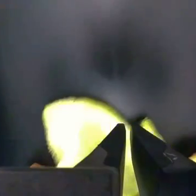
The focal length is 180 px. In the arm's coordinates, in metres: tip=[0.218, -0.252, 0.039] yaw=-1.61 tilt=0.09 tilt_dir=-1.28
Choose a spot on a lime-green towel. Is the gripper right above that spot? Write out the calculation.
Lime-green towel: at (78, 126)
Spot straight below the gripper: (119, 107)
Error right in the picture ≈ -0.034 m
Error up in the picture ≈ -0.010 m
Picture right, in the arm's axes = (cos(yaw), sin(yaw)) = (cos(-1.61), sin(-1.61)) = (-0.039, -0.999)
Picture up, in the arm's axes = (-sin(yaw), cos(yaw)) = (0.999, -0.039)
Move = error right × picture right + error up × picture up = -0.034 × (-0.039, -0.999) + (-0.010) × (0.999, -0.039) = (-0.009, 0.034) m
Goal = tip + move = (0.218, -0.252) + (-0.009, 0.034) = (0.209, -0.218) m
Distance to move = √((-0.009)² + 0.034²) = 0.035 m
Lined up (within 0.02 m)? 0.035 ≥ 0.02, so no
